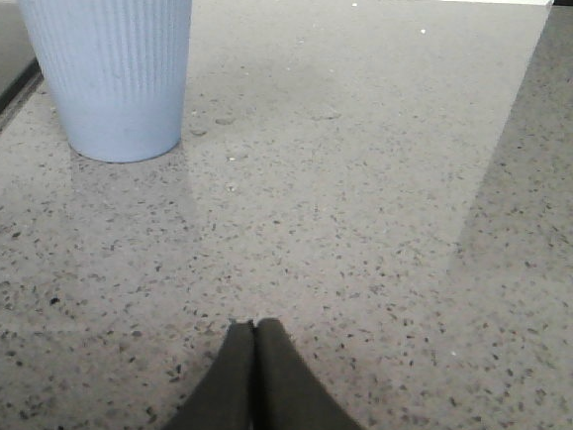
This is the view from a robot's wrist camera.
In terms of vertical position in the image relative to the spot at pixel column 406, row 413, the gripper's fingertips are further up.
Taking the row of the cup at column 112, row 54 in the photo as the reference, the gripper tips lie below it.
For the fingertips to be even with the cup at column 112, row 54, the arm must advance 104 mm.
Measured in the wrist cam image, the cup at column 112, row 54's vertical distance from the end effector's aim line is 66 mm up.
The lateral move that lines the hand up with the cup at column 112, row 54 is 57 mm left.
